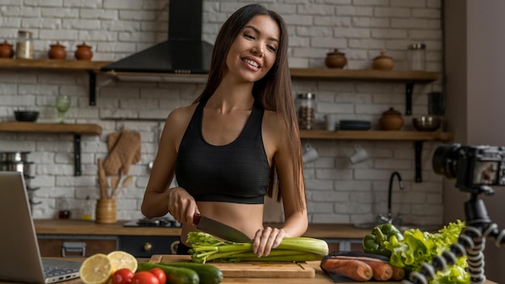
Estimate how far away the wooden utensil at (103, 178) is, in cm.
453.1
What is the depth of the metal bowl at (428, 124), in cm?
464.1
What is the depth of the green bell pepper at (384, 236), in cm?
192.9
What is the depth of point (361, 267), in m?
1.761
